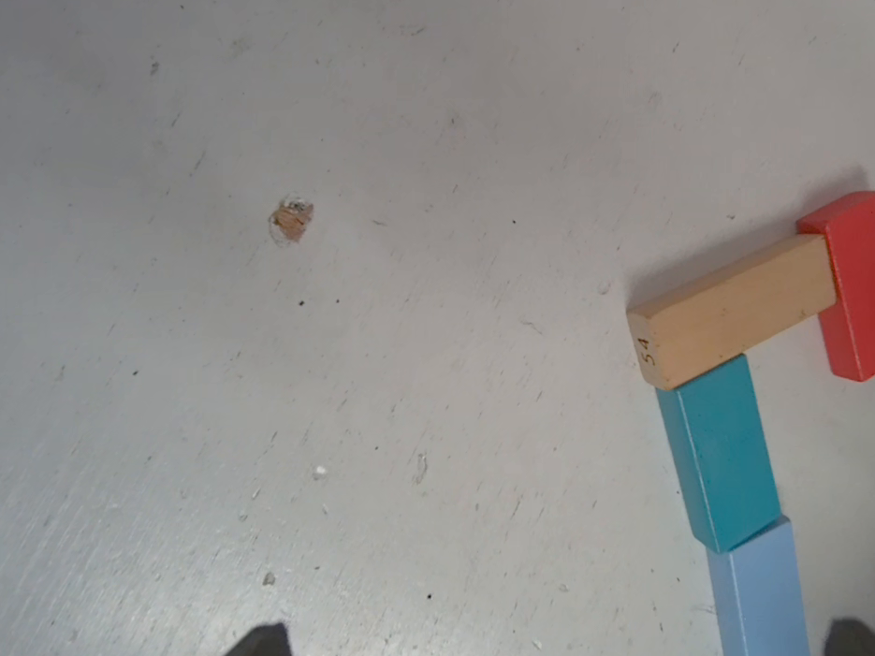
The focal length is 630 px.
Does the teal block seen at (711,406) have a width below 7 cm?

yes

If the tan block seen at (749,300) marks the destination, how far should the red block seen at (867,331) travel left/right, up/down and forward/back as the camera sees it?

5.3 cm to the left, 1.2 cm up, 2.1 cm back

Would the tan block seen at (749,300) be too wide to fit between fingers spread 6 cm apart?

no

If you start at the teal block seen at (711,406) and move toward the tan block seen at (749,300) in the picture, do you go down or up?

up

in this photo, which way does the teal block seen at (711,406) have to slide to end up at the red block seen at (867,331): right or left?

right

